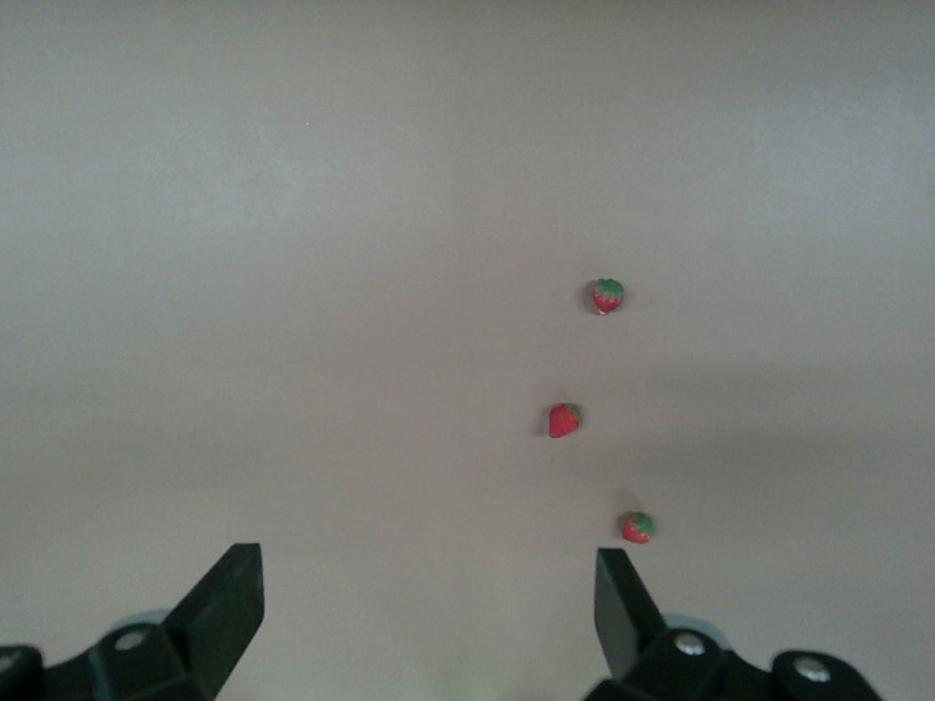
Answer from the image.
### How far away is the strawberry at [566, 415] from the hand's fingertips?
0.439 m

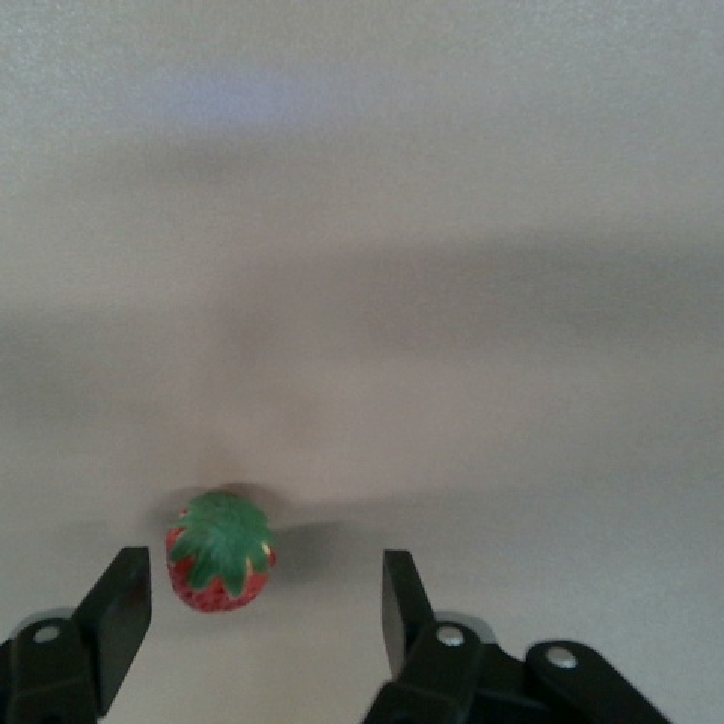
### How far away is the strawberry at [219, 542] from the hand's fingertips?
0.019 m

